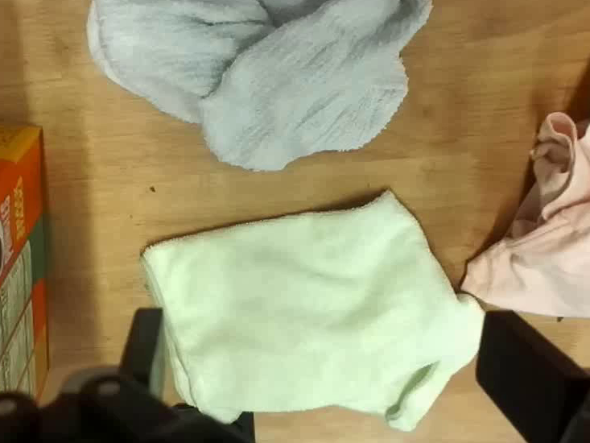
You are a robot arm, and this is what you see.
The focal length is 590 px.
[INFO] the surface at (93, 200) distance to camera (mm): 425
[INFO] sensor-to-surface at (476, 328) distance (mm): 497
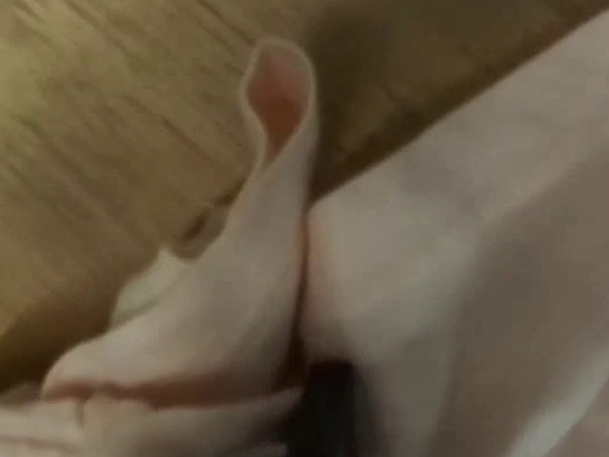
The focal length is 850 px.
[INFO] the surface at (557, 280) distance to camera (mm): 149
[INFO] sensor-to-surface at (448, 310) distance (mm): 150
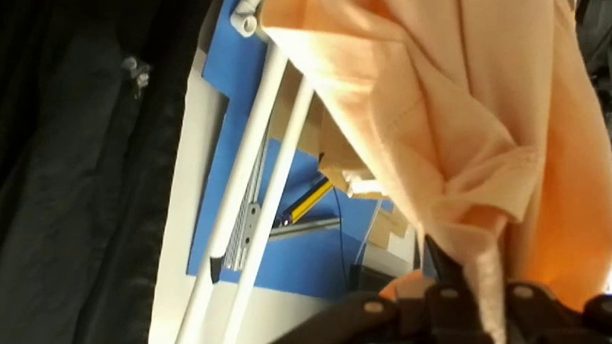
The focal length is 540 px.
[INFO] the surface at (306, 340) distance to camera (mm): 107
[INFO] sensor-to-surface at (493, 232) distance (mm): 139
